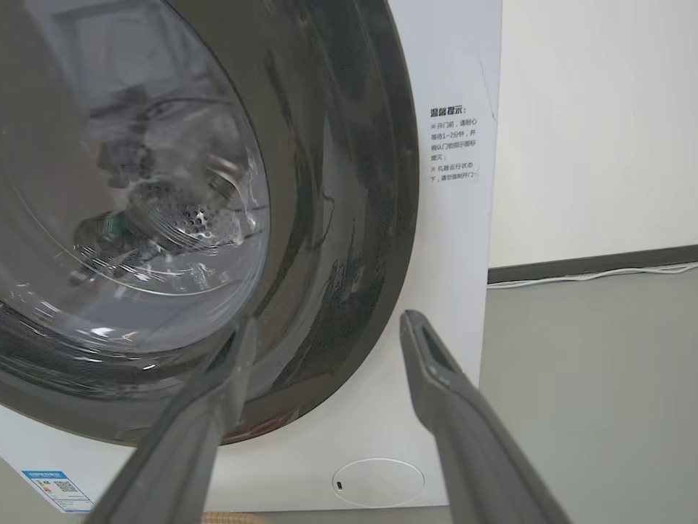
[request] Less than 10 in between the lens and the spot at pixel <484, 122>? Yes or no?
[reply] Yes.
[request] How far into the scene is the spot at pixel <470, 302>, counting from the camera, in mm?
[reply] 283 mm.
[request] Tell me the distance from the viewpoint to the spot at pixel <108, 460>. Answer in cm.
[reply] 39.5 cm.
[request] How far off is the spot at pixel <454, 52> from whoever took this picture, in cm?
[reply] 19.7 cm.
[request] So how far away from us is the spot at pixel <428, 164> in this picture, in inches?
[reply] 9.0 in.
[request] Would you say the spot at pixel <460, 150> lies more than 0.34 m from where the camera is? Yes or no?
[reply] No.
